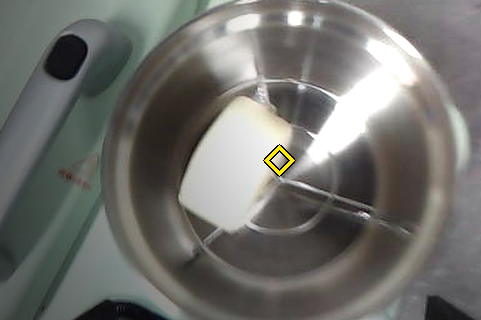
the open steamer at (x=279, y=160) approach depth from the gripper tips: 0.150 meters
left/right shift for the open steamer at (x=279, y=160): right by 0.004 meters
